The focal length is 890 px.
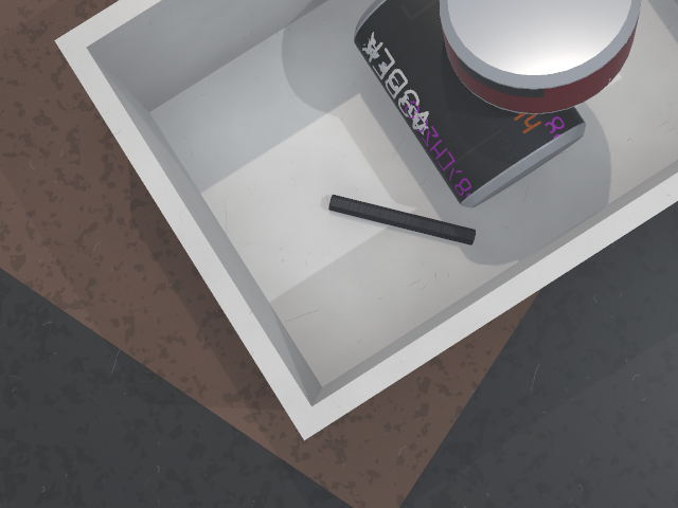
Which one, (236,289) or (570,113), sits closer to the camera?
(236,289)

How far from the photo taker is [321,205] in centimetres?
49.2

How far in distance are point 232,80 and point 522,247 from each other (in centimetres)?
18.5

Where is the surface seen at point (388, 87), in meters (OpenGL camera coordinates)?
(0.025, 0.085, -0.452)

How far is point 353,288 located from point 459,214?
0.233 ft

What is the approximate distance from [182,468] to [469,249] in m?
0.20

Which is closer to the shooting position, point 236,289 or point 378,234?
point 236,289

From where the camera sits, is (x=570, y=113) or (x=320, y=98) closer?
(x=570, y=113)

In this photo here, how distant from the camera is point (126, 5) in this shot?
0.38 metres

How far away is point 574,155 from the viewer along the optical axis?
491 mm

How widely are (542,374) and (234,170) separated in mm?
202

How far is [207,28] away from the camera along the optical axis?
437 millimetres

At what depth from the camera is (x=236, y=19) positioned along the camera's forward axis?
17.69 inches

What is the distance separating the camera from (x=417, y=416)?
48.4cm

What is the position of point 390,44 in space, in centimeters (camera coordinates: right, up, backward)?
(2.5, 10.2, -43.5)

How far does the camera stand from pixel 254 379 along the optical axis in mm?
488

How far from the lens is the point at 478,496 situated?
48.1cm

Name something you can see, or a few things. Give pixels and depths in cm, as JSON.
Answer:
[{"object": "can", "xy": [450, 110], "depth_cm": 42.7}]
